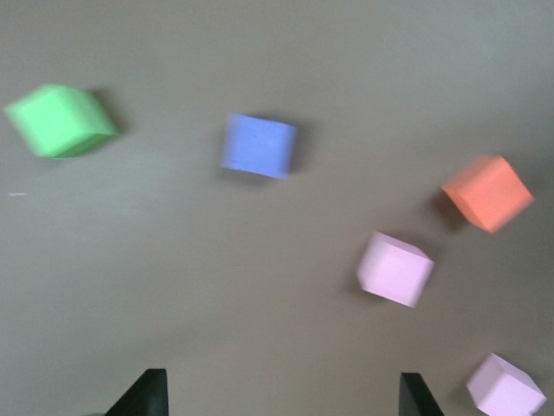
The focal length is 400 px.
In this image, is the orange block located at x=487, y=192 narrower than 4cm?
No.
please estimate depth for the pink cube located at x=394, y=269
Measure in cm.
Approximately 47.0cm.
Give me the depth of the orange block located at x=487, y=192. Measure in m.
Maybe 0.449m.
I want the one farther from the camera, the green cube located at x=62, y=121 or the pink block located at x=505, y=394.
That's the pink block.
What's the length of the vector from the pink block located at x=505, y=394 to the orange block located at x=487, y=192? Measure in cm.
26.7cm
